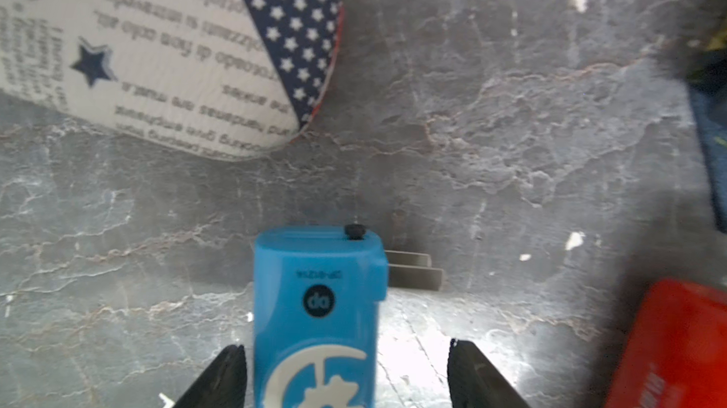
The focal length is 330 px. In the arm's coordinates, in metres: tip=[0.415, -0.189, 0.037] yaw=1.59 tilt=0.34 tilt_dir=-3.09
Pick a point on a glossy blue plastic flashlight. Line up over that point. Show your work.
Glossy blue plastic flashlight: pixel (317, 305)
Where the gripper would land: (348, 365)
Gap right in the image ≈ -0.008 m
Gap up in the image ≈ 0.023 m
Image right, in the arm's axes = (cos(yaw), sin(yaw)) = (cos(1.59), sin(1.59)) = (-0.019, 1.000)
Image up, in the arm's axes = (-sin(yaw), cos(yaw)) = (-1.000, -0.019)
Move = gap right · image right + gap up · image up = -0.008 · (-0.019, 1.000) + 0.023 · (-1.000, -0.019) = (-0.023, -0.008) m
Goal = tip + move = (0.415, -0.189) + (-0.023, -0.008) = (0.392, -0.197) m
Distance to move = √((-0.023)² + (-0.008)²) = 0.024 m
Lined up before the move (within 0.02 m)? 0.024 ≥ 0.02, so no
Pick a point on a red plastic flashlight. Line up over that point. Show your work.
Red plastic flashlight: pixel (708, 383)
Where the gripper would land: (348, 365)
Gap right in the image ≈ 0.088 m
Gap up in the image ≈ 0.004 m
Image right, in the arm's axes = (cos(yaw), sin(yaw)) = (cos(1.59), sin(1.59)) = (-0.019, 1.000)
Image up, in the arm's axes = (-sin(yaw), cos(yaw)) = (-1.000, -0.019)
Move = gap right · image right + gap up · image up = 0.088 · (-0.019, 1.000) + 0.004 · (-1.000, -0.019) = (-0.006, 0.088) m
Goal = tip + move = (0.415, -0.189) + (-0.006, 0.088) = (0.409, -0.101) m
Distance to move = √((-0.006)² + 0.088²) = 0.088 m
Lined up before the move (within 0.02 m)? 0.088 ≥ 0.02, so no
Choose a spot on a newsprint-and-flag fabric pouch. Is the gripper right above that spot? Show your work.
Newsprint-and-flag fabric pouch: pixel (129, 22)
Where the gripper would land: (348, 365)
Gap right in the image ≈ -0.042 m
Gap up in the image ≈ 0.082 m
Image right, in the arm's axes = (cos(yaw), sin(yaw)) = (cos(1.59), sin(1.59)) = (-0.019, 1.000)
Image up, in the arm's axes = (-sin(yaw), cos(yaw)) = (-1.000, -0.019)
Move = gap right · image right + gap up · image up = -0.042 · (-0.019, 1.000) + 0.082 · (-1.000, -0.019) = (-0.081, -0.044) m
Goal = tip + move = (0.415, -0.189) + (-0.081, -0.044) = (0.334, -0.233) m
Distance to move = √((-0.081)² + (-0.044)²) = 0.092 m
Lined up (within 0.02 m)? 0.092 ≥ 0.02, so no
